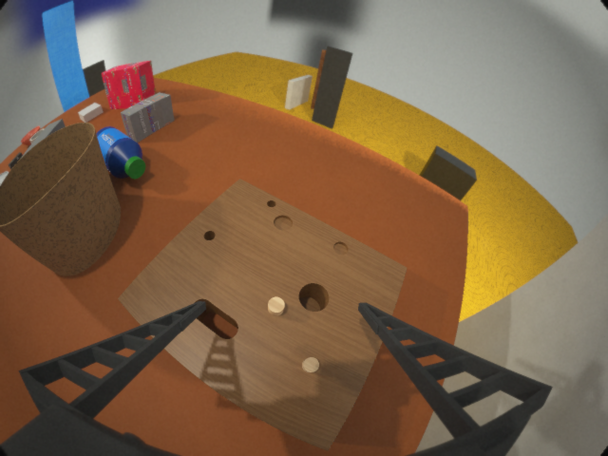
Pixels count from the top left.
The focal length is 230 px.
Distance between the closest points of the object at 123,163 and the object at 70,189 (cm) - 1.4 centimetres
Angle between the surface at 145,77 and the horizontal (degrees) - 90°
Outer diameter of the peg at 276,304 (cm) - 1.3 centimetres
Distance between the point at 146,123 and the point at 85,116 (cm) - 30.4 centimetres
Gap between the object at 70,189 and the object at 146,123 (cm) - 12.5 centimetres
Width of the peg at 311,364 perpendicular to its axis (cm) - 1.2 centimetres
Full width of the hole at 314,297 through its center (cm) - 2.6 centimetres
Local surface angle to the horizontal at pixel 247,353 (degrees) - 0°
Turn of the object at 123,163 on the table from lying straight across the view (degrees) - 31°
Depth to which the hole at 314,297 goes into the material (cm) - 3.5 centimetres
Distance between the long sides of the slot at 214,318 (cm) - 1.8 centimetres
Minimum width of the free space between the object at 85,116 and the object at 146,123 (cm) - 25.6 centimetres
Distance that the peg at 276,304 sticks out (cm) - 1.1 centimetres
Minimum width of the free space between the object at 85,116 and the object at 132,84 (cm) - 2.4 centimetres
